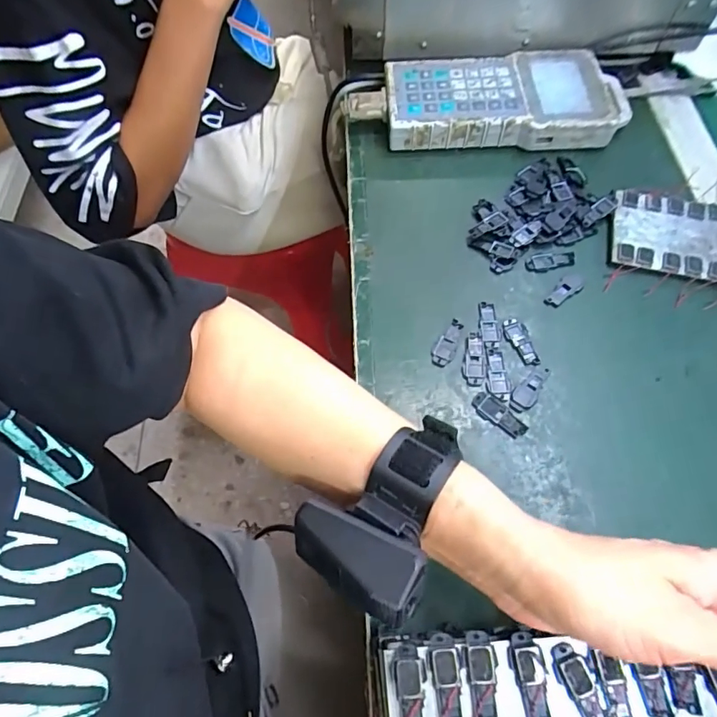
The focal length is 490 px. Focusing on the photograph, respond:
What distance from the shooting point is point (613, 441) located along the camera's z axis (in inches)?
13.18

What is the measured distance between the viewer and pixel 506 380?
0.35 metres

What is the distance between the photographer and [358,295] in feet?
1.27

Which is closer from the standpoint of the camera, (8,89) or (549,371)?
(549,371)

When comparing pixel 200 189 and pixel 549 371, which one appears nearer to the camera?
pixel 549 371

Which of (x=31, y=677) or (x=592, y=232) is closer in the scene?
(x=31, y=677)

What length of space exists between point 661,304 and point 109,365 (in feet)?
1.26

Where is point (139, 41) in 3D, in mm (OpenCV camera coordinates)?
(-227, -328, 511)

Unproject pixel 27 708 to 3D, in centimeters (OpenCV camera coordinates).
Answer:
(-11.5, 12.1, 17.1)

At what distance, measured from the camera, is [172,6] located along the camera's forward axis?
458mm

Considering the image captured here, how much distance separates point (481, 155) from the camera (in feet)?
1.49

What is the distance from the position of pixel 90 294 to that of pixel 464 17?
43.4 cm

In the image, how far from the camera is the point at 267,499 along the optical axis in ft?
3.33

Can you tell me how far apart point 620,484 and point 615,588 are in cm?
13.4

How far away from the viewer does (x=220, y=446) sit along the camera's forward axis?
106.4 cm

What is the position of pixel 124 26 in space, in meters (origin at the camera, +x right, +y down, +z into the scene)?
(-0.233, -0.332, 0.493)

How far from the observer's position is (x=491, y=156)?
1.484 feet

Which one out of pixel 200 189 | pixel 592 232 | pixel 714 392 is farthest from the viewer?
pixel 200 189

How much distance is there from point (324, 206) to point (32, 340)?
1.624ft

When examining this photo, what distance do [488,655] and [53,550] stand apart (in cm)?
20.5

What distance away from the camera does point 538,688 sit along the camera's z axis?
242 millimetres

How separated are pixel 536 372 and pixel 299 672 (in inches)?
11.64

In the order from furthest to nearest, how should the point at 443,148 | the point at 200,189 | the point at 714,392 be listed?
1. the point at 200,189
2. the point at 443,148
3. the point at 714,392
